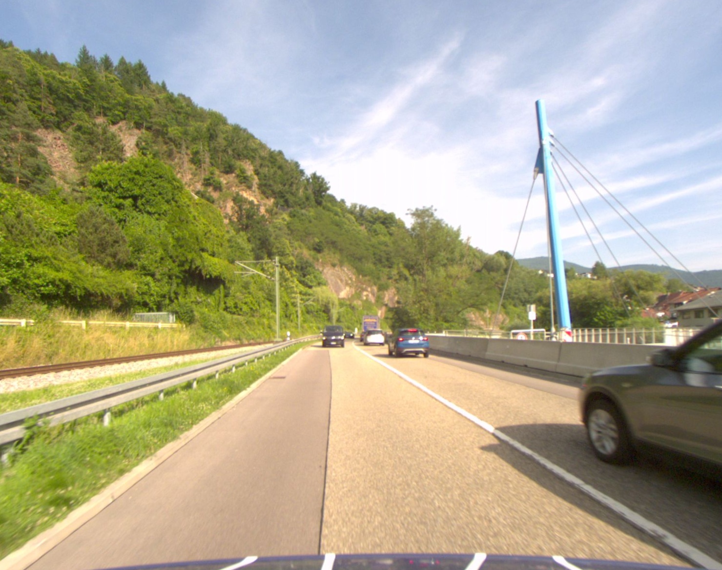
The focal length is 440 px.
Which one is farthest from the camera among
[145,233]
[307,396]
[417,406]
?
[145,233]

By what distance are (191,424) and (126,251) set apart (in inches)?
1205

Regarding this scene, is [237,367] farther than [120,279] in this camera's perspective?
No

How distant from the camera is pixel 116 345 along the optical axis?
23.9 metres

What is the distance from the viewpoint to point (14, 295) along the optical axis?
74.4 ft

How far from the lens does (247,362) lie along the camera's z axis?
16.1 m

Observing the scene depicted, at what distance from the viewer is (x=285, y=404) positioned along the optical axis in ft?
31.3

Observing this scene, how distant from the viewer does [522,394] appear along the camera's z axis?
10802 millimetres

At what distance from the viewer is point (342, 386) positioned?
12.8 meters

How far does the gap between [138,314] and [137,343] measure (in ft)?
29.4

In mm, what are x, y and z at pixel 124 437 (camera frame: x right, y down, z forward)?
(-3042, 1946, 5334)

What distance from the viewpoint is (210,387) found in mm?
10867

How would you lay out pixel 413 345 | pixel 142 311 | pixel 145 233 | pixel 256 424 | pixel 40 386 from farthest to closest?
1. pixel 145 233
2. pixel 142 311
3. pixel 413 345
4. pixel 40 386
5. pixel 256 424

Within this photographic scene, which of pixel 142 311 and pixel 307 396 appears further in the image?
pixel 142 311

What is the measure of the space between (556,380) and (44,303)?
26846 millimetres

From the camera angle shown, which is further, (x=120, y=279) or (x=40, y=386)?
(x=120, y=279)

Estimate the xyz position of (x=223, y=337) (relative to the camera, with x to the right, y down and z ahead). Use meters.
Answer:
(-12.95, 5.00, 40.66)

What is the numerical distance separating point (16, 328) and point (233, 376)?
1188 cm

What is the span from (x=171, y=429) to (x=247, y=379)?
19.8 ft

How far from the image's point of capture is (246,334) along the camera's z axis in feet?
158

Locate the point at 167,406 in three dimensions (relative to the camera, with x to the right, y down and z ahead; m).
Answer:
(-3.55, 2.23, 7.73)

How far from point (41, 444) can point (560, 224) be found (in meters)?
30.9

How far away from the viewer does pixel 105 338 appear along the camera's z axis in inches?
922
